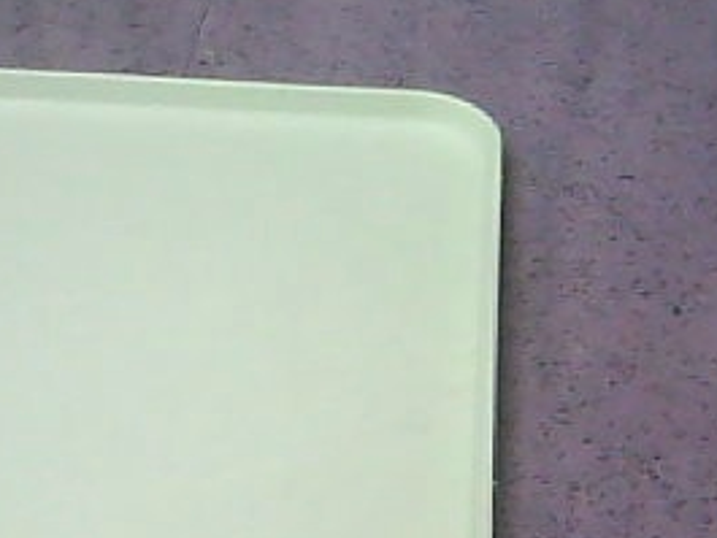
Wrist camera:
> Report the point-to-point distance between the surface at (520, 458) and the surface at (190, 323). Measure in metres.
~0.114 m
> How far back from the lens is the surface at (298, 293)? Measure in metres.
~0.428 m
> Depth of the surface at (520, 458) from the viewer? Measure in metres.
~0.373 m
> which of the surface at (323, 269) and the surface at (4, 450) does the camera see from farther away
The surface at (323, 269)
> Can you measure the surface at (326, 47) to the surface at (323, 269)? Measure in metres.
~0.153 m
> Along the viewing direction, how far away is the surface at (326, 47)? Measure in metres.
~0.560 m
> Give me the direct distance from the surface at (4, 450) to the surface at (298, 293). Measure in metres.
~0.104 m
